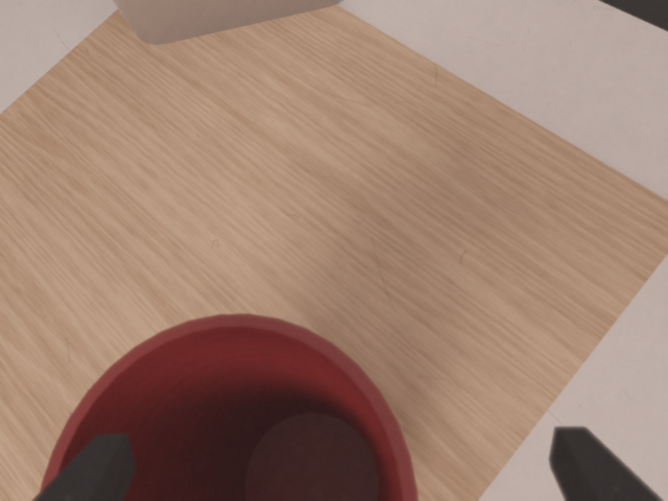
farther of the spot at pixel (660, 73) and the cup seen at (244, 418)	the spot at pixel (660, 73)
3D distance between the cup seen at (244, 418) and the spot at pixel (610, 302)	148 mm
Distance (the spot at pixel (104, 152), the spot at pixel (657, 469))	279 mm
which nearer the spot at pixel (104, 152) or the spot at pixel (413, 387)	the spot at pixel (413, 387)
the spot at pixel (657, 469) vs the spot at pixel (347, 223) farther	the spot at pixel (347, 223)
